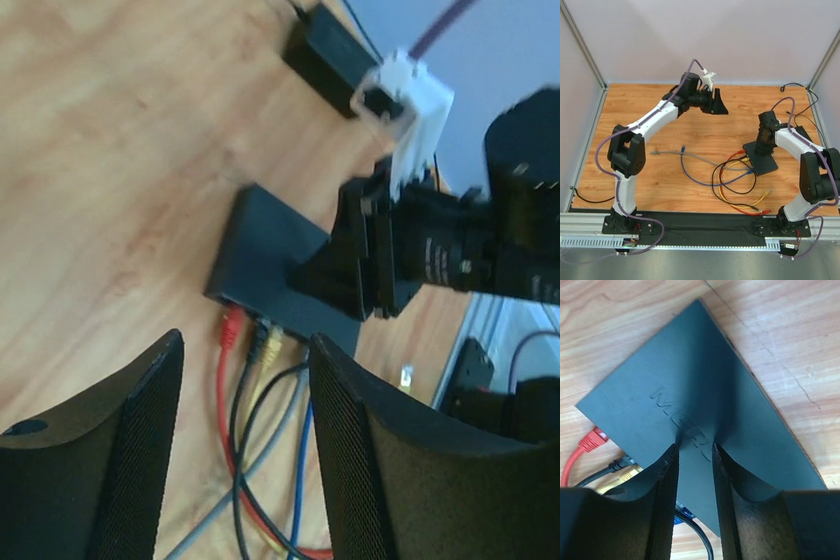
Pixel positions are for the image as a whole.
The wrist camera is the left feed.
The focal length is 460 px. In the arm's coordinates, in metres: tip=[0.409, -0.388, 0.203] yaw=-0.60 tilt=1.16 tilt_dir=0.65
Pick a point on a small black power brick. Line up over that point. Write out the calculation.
Small black power brick: pixel (328, 52)
Where the gripper would land: (82, 358)
Gap right in the picture ≈ 0.197 m
Gap up in the picture ≈ 0.292 m
Picture right, in the arm's axes = (cos(yaw), sin(yaw)) = (cos(-0.60), sin(-0.60)) = (0.825, -0.565)
Picture up, in the arm's axes = (-sin(yaw), cos(yaw)) = (0.565, 0.825)
Move = gap right × picture right + gap up × picture up = 0.197 × (0.825, -0.565) + 0.292 × (0.565, 0.825) = (0.328, 0.130) m
New position = tip + move = (0.409, -0.388) + (0.328, 0.130) = (0.737, -0.258) m
Distance to move = √(0.328² + 0.130²) = 0.353 m
Lined up to begin with (within 0.02 m)? 0.353 ≥ 0.02, so no
